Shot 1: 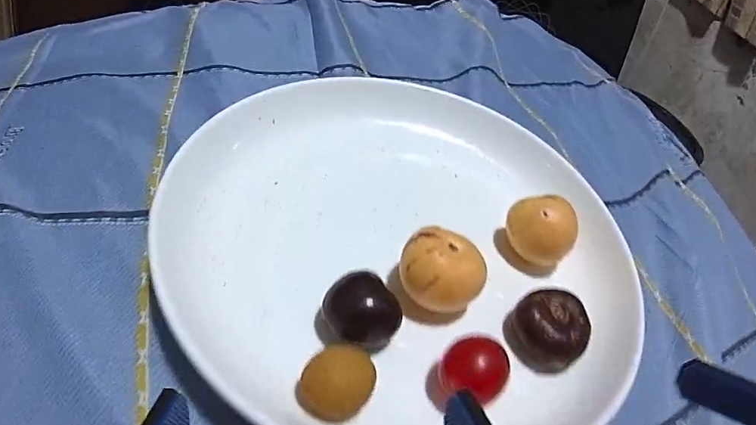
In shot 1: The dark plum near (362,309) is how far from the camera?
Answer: Approx. 19 centimetres
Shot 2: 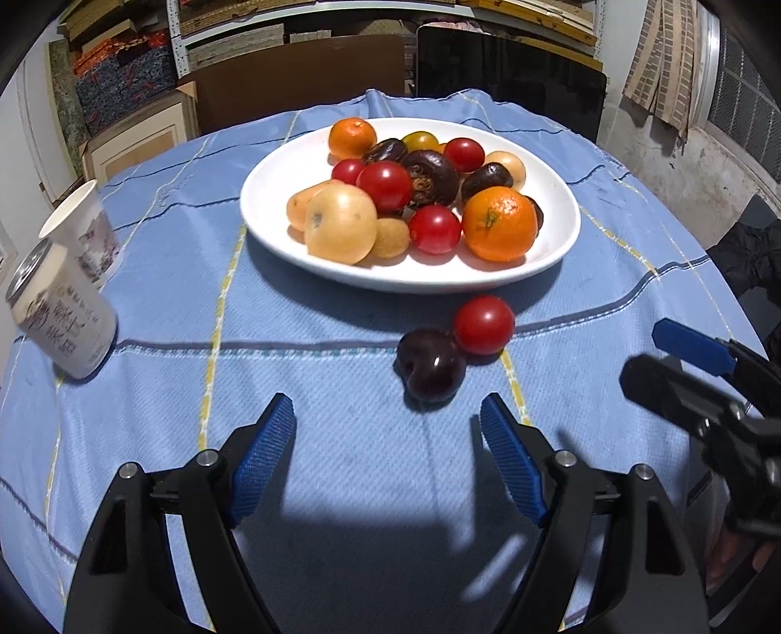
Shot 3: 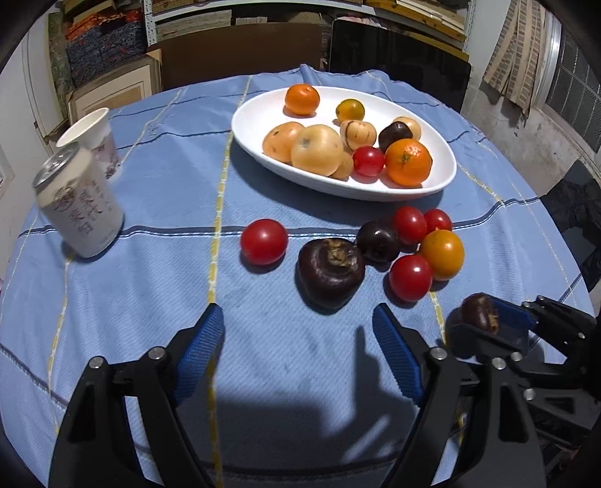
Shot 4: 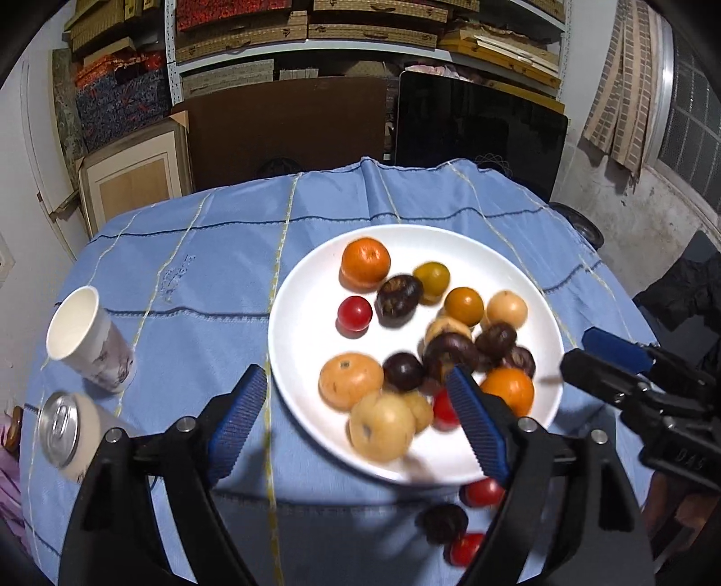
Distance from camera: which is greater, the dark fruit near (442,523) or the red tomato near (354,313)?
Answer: The red tomato
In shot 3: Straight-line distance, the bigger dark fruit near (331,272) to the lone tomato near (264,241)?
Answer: Approx. 4 centimetres
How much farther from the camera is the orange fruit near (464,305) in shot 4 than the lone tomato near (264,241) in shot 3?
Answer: 8 centimetres
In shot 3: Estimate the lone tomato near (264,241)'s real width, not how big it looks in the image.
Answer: Approx. 3 centimetres
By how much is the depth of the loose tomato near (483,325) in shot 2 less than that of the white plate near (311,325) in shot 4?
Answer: 10 centimetres
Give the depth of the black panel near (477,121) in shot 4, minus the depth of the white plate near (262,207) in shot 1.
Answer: 70 centimetres
